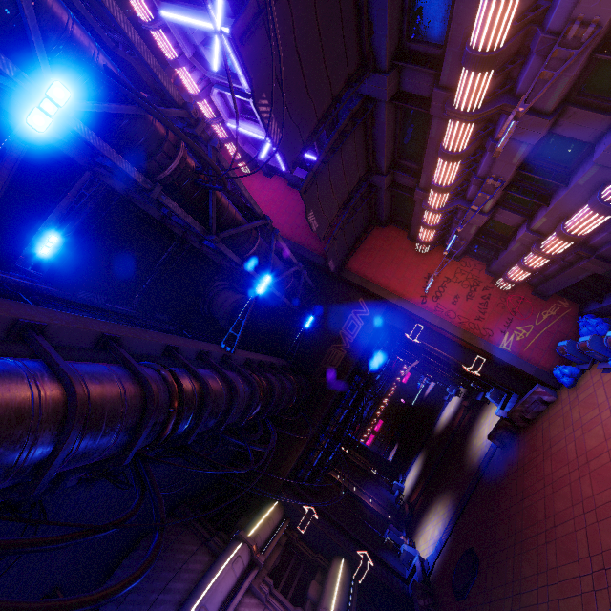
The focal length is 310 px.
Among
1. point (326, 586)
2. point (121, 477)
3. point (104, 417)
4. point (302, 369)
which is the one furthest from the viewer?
point (302, 369)

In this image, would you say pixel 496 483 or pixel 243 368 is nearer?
pixel 243 368

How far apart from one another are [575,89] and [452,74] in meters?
2.97

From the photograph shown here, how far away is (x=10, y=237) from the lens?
31.7 ft

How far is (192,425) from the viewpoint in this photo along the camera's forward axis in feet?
24.3

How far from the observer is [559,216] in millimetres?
10734

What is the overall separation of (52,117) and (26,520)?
541 cm

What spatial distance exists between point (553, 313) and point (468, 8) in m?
14.6

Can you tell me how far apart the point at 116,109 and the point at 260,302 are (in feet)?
56.1

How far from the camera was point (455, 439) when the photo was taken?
24.9 metres

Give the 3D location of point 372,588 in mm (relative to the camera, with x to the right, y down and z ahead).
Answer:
(3656, 15375, 16594)

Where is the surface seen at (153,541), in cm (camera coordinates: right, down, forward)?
(-246, 382, 495)

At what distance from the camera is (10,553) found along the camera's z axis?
395cm

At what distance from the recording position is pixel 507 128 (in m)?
5.93

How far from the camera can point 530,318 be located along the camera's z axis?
1595 cm

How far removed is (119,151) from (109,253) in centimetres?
724

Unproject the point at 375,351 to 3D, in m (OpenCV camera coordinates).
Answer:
(5.26, 3.47, 22.92)

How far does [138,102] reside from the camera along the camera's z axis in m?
5.38

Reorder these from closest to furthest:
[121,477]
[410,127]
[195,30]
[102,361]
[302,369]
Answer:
1. [102,361]
2. [121,477]
3. [410,127]
4. [195,30]
5. [302,369]

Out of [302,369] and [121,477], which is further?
[302,369]

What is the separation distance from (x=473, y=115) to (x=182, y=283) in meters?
15.0

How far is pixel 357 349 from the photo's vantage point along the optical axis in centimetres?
1934

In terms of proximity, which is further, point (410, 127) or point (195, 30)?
point (195, 30)
